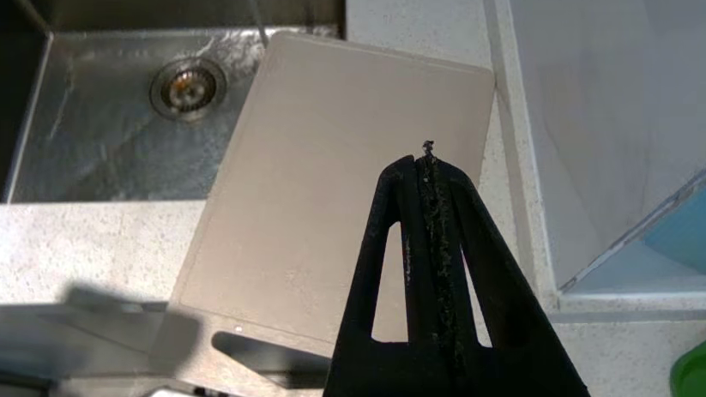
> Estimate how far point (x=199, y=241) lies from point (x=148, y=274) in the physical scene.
2.2 in
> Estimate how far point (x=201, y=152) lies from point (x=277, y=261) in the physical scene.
13.3 in
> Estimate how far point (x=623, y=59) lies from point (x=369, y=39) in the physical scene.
13.6 in
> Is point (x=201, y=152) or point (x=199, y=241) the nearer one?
point (x=199, y=241)
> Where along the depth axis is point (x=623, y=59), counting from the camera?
12.8 in
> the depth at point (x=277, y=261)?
20.8 in
